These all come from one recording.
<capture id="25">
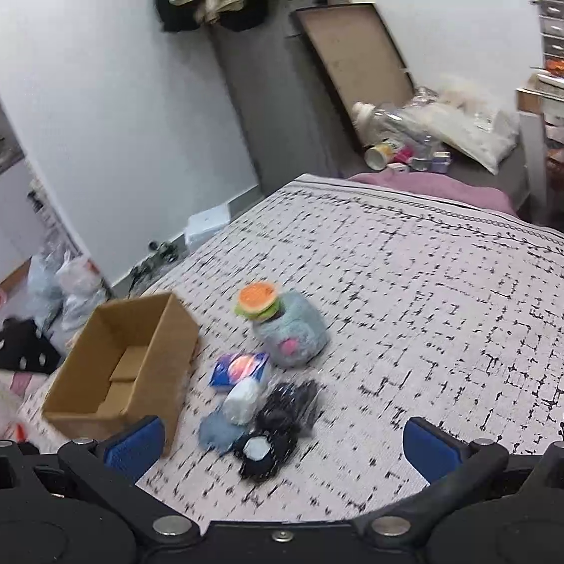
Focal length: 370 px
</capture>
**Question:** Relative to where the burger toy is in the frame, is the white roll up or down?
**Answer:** down

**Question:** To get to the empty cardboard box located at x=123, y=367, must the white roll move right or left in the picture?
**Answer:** left

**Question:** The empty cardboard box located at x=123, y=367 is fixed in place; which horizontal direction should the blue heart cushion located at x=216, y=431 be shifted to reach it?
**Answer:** left

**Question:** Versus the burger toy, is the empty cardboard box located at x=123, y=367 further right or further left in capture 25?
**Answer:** left

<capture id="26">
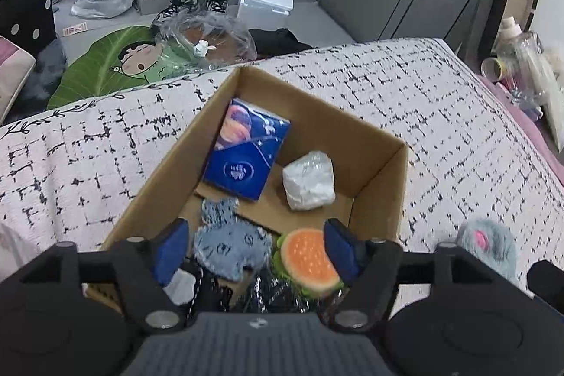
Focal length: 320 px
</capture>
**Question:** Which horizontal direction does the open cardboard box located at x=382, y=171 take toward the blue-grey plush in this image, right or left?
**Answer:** left

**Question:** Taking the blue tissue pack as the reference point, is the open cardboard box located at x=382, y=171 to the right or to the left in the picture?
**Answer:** right

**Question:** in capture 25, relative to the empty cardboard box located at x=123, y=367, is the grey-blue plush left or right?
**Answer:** right

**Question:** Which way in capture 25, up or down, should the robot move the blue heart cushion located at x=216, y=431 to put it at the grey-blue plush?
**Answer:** up

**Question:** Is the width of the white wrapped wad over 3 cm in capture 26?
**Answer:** Yes.

